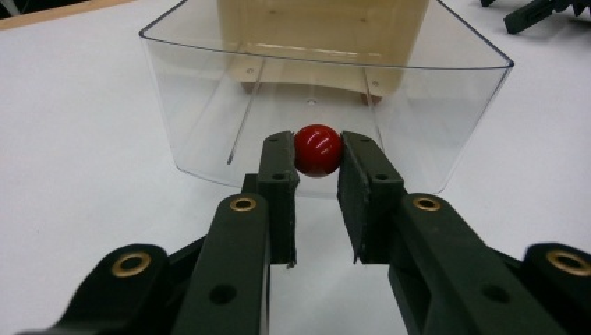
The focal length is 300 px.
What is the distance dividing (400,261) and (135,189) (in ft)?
0.487

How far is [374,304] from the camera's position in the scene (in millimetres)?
133

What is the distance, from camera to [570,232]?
16.5 centimetres

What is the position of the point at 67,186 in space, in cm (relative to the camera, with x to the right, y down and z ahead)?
(-12.8, 1.0, 16.8)

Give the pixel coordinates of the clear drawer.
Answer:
[209,105]

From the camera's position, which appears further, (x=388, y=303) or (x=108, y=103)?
(x=108, y=103)

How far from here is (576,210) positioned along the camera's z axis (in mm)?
176

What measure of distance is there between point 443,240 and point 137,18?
37.7 centimetres

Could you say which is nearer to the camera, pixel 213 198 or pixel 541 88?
pixel 213 198

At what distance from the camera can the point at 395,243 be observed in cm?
8.3

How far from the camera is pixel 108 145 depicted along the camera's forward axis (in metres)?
0.191

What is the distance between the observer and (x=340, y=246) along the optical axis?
5.99 inches

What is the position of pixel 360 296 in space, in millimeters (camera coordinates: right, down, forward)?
(29, 58, 135)

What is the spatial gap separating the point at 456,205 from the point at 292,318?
0.112 m

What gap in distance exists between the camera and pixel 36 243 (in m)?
0.144

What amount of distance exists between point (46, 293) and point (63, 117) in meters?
0.130

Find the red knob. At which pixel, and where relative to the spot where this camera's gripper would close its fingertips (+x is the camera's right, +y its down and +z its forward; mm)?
(318, 148), offset (3, -2, -2)

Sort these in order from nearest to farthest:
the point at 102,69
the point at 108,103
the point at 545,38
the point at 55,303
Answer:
1. the point at 55,303
2. the point at 108,103
3. the point at 102,69
4. the point at 545,38

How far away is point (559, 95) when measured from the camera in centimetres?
26.3
